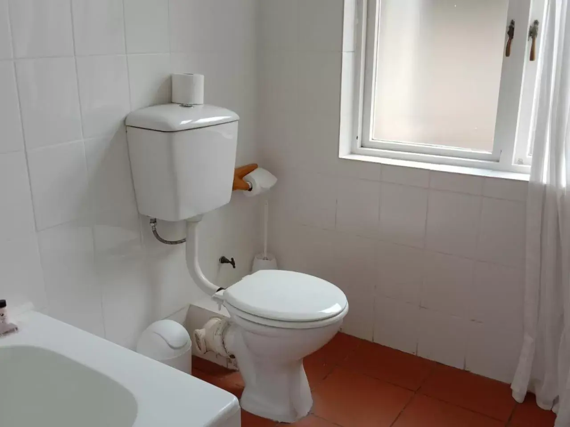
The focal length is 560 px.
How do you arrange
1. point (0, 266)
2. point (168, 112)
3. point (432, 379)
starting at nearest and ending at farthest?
point (0, 266)
point (168, 112)
point (432, 379)

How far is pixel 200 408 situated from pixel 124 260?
2.83 ft

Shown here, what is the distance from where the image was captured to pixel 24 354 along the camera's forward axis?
1.43m

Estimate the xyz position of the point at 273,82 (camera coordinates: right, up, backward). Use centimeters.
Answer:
(-5, 55, -235)

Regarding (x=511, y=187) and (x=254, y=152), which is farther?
(x=254, y=152)

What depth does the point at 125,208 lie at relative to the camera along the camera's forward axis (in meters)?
1.88

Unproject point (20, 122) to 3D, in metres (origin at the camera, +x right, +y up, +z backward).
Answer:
(-0.72, 0.25, -1.51)

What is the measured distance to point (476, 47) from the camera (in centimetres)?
203

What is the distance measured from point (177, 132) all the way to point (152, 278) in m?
0.59

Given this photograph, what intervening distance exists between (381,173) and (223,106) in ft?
2.21

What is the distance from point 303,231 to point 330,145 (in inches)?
16.1

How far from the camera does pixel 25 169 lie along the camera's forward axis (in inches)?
60.7

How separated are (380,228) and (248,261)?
0.65 meters

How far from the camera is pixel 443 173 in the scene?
80.4 inches

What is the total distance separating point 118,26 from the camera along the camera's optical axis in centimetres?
174

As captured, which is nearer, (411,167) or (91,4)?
(91,4)

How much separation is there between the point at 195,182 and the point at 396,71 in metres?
0.94

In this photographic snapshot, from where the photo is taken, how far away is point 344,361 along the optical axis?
226 cm

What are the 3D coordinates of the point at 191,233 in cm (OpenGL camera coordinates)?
(-34, -7, -205)

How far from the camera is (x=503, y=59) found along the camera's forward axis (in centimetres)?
196

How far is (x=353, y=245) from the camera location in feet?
7.61

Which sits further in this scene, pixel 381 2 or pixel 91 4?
pixel 381 2

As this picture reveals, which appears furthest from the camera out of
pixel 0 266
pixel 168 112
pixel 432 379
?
pixel 432 379
